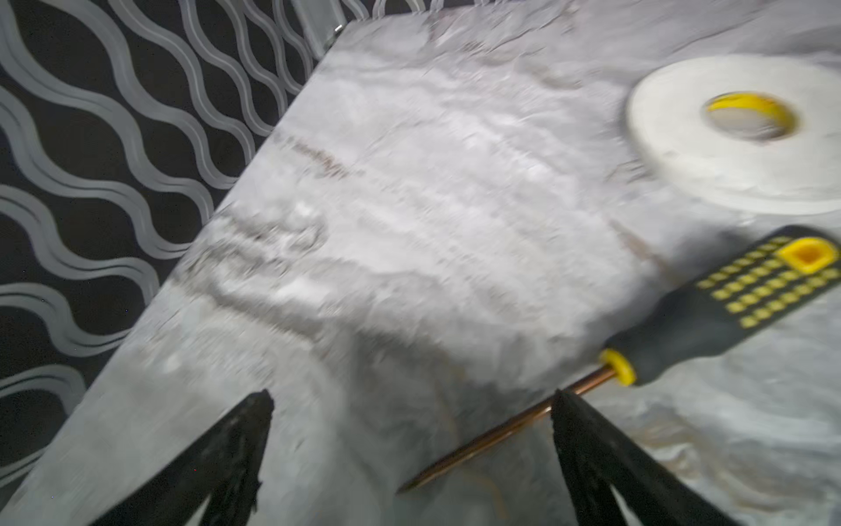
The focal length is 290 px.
how far left-right is the screwdriver at (709,309) relative to the hand
Give it in inches.
=> right by 4.3 inches
Still short of the screwdriver at (709,309) after the jaws advance 0.4 inches straight ahead?
=> yes
Up or down from the gripper's aim in the wrist cam: how far to the screwdriver at (709,309), in inches?
=> up by 0.8 inches
